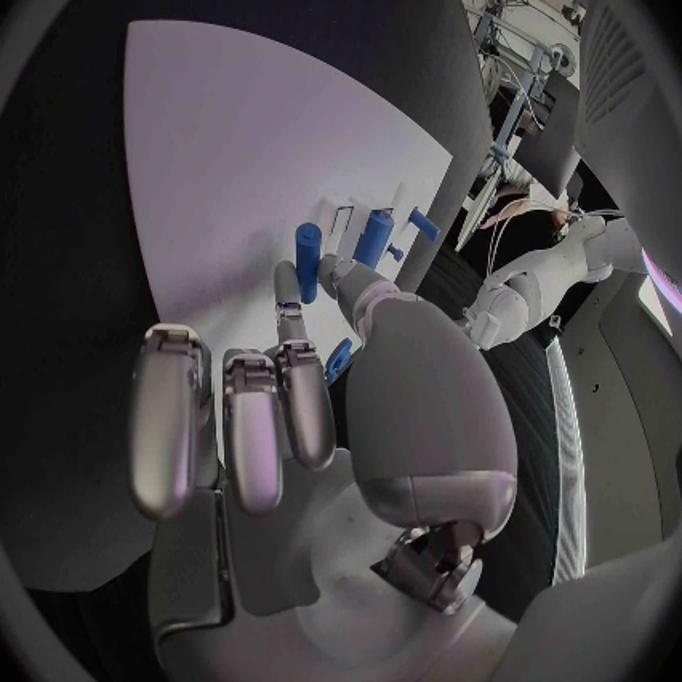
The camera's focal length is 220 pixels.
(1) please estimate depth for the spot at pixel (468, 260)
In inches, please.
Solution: About 88 inches.
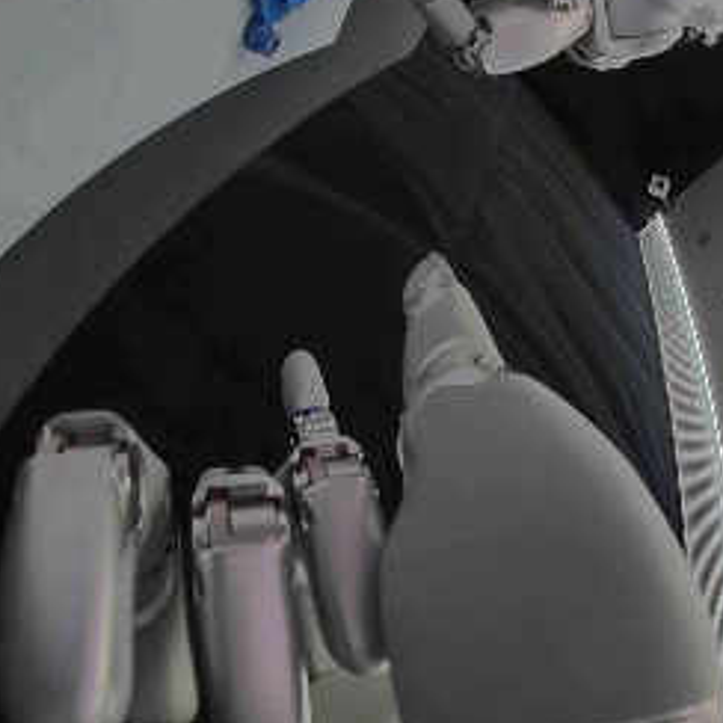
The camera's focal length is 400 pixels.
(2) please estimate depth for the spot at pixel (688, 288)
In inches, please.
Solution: About 73 inches.
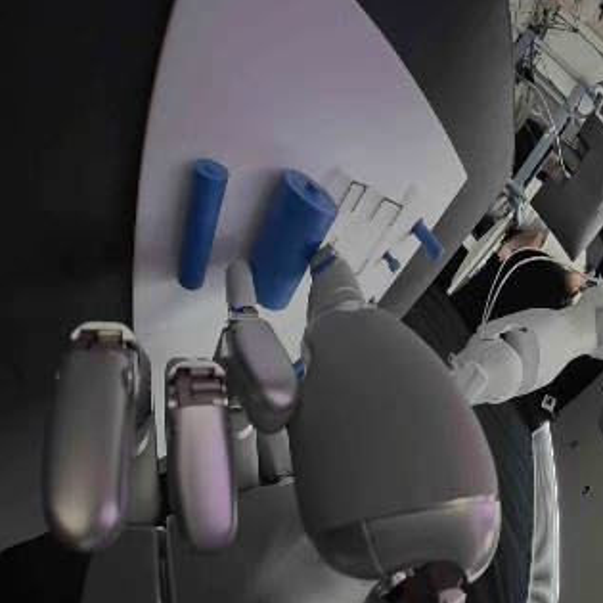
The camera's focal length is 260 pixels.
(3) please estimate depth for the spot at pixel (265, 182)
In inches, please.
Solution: About 5 inches.
